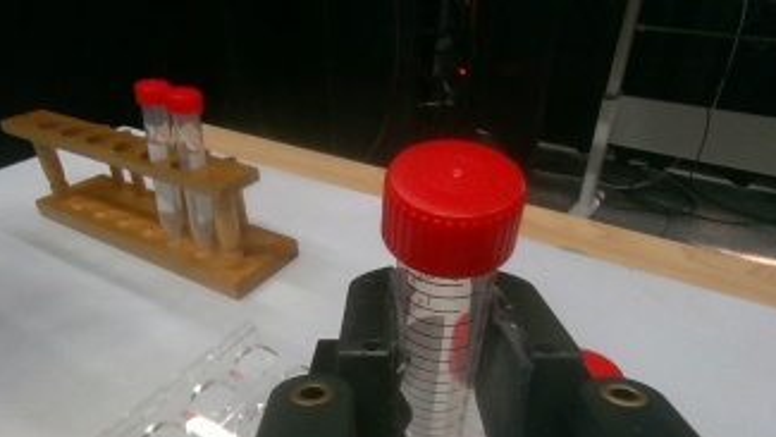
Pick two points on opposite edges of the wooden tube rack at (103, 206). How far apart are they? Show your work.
Physical size ≈ 25.6 cm
Edge pixels: (3, 129), (295, 255)
Size in the image = √((295 − 3)² + (255 − 129)²) = 318 px
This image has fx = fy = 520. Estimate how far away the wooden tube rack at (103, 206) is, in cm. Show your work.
Depth = focal length × physical size ÷ size in the image = 520 × 25.6 ÷ 318 = 41.9 cm
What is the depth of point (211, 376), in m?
0.205
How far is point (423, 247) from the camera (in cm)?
6.3
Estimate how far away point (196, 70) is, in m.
1.501
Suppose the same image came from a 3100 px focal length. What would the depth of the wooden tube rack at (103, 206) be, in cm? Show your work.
Depth = focal length × physical size ÷ size in the image = 3100 × 25.6 ÷ 318 = 249.6 cm
